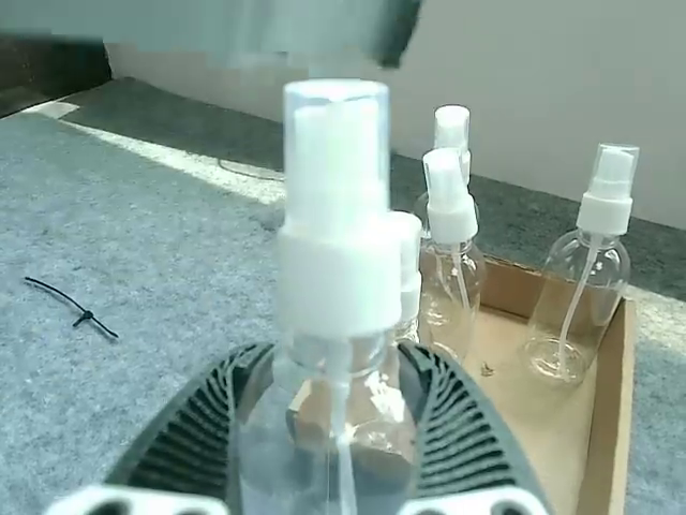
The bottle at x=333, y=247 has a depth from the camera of 8 centimetres.
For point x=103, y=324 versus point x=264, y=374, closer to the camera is point x=264, y=374.
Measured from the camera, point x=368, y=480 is 9 centimetres away.
